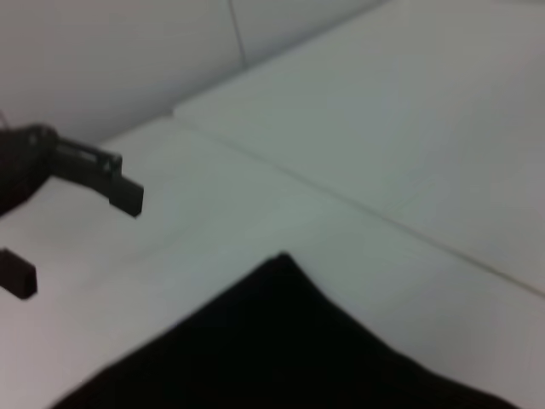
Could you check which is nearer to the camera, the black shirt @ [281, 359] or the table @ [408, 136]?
the black shirt

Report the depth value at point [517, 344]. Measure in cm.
37.2cm

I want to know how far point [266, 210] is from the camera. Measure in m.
0.574m

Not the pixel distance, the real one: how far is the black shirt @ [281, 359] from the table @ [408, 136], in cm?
36.0cm

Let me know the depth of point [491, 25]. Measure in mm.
882mm

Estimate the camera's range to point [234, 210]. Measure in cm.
58.6cm

